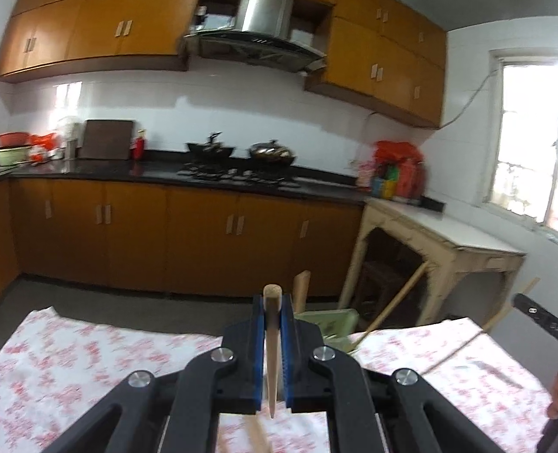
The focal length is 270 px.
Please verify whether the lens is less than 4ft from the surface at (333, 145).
Nope
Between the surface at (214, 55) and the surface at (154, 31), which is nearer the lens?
surface at (154, 31)
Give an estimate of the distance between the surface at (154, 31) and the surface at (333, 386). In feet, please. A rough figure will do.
6
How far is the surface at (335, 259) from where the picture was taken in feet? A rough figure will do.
6
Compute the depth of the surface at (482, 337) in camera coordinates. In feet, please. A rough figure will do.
2
